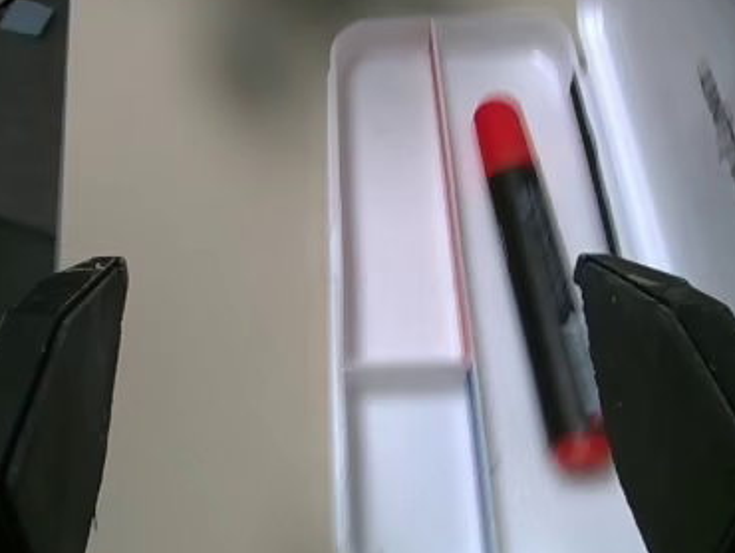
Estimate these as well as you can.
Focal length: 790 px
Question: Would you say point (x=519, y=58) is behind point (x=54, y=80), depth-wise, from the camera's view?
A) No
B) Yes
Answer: A

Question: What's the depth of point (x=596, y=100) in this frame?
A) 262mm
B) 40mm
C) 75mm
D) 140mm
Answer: A

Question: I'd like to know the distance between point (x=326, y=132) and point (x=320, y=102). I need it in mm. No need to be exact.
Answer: 14mm

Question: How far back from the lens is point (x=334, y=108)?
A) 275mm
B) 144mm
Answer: A

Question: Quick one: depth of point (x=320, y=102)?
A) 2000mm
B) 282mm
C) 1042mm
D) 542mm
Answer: B

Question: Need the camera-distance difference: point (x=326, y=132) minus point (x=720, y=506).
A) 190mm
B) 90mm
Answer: A

